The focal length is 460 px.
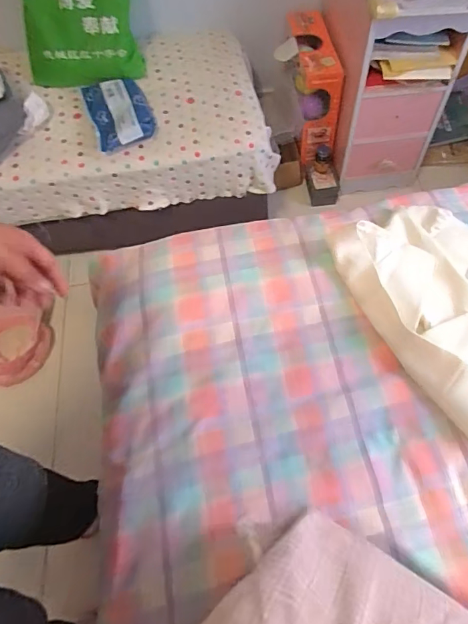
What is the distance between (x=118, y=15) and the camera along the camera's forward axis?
1116mm

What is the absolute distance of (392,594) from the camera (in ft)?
1.766

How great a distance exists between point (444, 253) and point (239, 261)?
39.6cm

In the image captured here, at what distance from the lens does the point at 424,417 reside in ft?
2.427

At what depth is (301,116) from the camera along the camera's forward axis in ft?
4.233

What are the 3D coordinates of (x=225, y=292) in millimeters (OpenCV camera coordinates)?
(-6, -46, 831)

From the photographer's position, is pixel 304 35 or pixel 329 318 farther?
pixel 304 35

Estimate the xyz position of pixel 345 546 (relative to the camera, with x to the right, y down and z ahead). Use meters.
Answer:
(0.141, 0.267, 0.586)

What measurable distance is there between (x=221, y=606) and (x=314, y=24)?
4.542 ft

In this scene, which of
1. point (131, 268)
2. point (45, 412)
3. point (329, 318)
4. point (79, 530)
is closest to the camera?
point (329, 318)

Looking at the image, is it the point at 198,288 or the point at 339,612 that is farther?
the point at 198,288

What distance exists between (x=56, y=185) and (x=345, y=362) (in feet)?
2.625

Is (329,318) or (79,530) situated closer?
(329,318)

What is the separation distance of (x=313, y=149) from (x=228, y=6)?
23.13 inches

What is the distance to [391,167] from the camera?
1.344m

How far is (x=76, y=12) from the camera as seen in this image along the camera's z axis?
1097 mm

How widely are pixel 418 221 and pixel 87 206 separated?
0.824 m

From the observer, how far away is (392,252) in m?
0.791

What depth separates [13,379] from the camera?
1.362 metres

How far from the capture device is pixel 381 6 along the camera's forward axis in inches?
31.58

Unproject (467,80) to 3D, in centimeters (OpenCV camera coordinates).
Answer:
(89.4, -88.6, 149.2)

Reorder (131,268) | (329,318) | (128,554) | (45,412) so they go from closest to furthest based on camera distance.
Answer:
(128,554) → (329,318) → (131,268) → (45,412)

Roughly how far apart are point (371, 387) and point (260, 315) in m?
0.224
